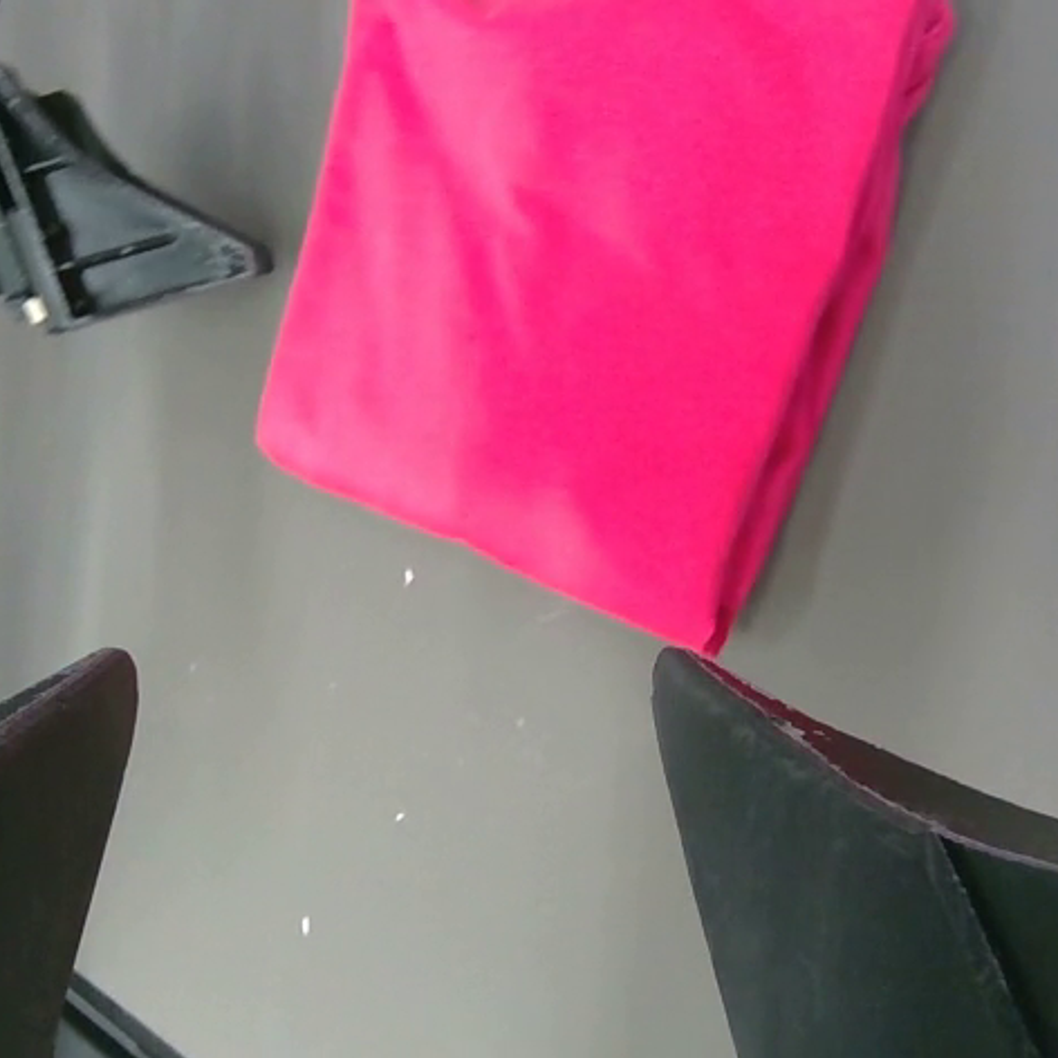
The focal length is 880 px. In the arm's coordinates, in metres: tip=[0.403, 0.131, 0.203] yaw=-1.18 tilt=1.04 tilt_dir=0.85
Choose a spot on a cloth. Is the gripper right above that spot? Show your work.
Cloth: at (601, 218)
Where the gripper would land: (697, 613)
Error right in the image ~ -0.029 m
Error up in the image ~ 0.128 m
Image right, in the arm's axes = (cos(yaw), sin(yaw)) = (cos(-1.18), sin(-1.18)) = (0.381, -0.925)
Image up, in the arm's axes = (-sin(yaw), cos(yaw)) = (0.925, 0.381)
Move = error right * image right + error up * image up = -0.029 * (0.381, -0.925) + 0.128 * (0.925, 0.381) = (0.107, 0.076) m
New position = tip + move = (0.403, 0.131) + (0.107, 0.076) = (0.510, 0.207) m
Distance to move = sqrt(0.107**2 + 0.076**2) = 0.131 m
Lined up (within 0.02 m)? 0.131 >= 0.02, so no
